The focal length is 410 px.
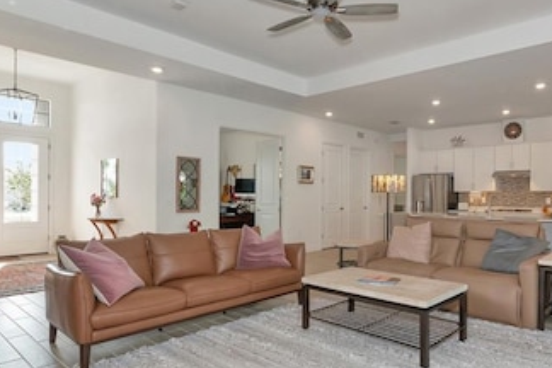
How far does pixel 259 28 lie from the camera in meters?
4.67

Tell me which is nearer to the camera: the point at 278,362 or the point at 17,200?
the point at 278,362

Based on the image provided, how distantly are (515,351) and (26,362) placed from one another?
3616mm

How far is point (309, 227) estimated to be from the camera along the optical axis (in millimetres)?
8268

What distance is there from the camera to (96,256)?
3387 millimetres

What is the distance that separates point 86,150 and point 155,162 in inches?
105

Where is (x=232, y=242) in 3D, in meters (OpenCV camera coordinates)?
(-0.40, 0.62, 4.42)

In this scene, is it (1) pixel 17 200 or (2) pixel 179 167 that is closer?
(2) pixel 179 167

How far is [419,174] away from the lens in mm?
8992

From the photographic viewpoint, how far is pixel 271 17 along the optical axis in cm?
435

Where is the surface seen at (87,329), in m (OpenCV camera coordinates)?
(-1.24, 1.00, 3.06)

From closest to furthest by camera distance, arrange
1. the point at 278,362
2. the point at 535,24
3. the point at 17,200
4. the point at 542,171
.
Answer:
the point at 278,362 → the point at 535,24 → the point at 542,171 → the point at 17,200

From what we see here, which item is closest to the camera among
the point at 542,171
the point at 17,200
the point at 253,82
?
the point at 253,82

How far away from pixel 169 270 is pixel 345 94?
3.80m

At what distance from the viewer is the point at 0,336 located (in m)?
3.90

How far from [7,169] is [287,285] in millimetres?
6634

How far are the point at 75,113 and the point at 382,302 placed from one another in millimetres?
7696

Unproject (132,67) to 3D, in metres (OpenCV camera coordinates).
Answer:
(-1.71, -1.45, 5.57)

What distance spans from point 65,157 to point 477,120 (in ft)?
27.3

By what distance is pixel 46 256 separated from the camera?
28.1 feet

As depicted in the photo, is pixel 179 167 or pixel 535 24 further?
pixel 179 167

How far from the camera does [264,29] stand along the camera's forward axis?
4691 millimetres

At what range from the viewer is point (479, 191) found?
316 inches
